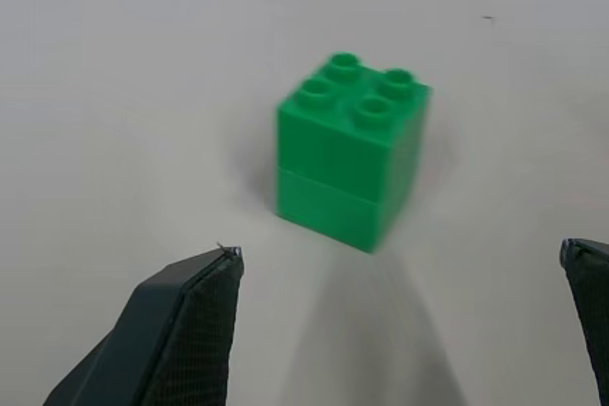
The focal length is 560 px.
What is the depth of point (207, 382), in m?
0.08
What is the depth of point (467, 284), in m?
0.15
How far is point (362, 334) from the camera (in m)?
0.14
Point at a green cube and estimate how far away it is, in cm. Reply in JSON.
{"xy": [352, 148], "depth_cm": 13.7}
